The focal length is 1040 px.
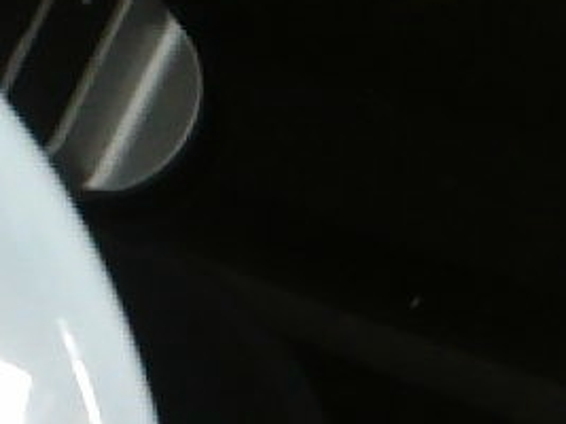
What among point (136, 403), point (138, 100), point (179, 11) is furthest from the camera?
point (179, 11)

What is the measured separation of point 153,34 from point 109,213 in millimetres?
40

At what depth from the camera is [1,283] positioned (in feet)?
0.447

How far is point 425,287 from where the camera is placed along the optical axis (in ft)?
0.681

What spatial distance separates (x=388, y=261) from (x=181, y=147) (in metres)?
0.048

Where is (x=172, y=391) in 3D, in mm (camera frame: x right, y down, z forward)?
(-22, 37, 210)

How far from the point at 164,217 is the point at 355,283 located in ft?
0.139

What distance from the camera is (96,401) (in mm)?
129

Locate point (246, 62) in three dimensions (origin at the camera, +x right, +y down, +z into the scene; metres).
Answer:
(-0.008, -0.032, 0.225)

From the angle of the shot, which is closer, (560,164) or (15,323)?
(15,323)

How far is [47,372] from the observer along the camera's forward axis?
13.3 cm

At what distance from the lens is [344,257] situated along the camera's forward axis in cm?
21.1

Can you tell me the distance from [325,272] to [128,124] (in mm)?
49

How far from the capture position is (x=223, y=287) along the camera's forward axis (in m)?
0.214

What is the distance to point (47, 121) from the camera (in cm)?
19.3

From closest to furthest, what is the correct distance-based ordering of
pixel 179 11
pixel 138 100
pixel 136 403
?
pixel 136 403 → pixel 138 100 → pixel 179 11

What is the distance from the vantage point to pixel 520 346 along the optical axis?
0.663 ft

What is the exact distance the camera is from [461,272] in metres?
0.207

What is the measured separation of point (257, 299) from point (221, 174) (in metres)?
0.028

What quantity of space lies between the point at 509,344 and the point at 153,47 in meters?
0.089

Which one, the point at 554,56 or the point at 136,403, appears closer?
the point at 136,403

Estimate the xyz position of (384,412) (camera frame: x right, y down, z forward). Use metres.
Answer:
(0.019, 0.039, 0.203)

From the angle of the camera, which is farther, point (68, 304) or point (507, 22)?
point (507, 22)
